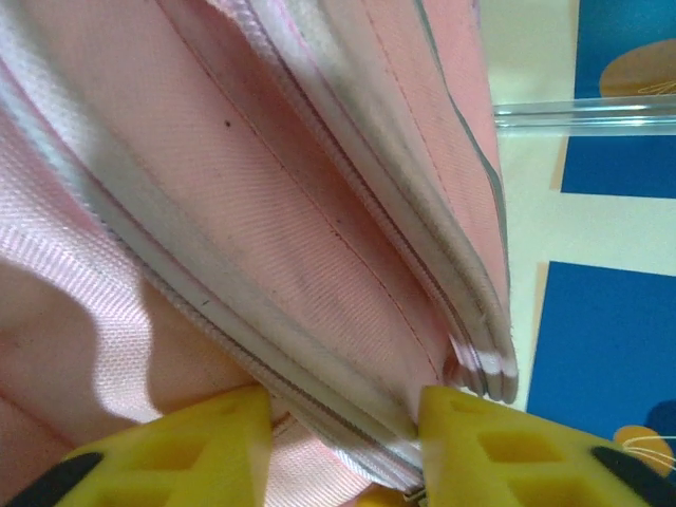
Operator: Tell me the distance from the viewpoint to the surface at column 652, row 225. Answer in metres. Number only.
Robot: 0.569
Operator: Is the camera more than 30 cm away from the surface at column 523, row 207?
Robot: yes
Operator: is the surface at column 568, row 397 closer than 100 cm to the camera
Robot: yes
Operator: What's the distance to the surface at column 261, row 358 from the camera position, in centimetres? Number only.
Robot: 7.0
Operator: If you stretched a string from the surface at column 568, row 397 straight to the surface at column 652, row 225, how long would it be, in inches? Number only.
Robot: 10.4
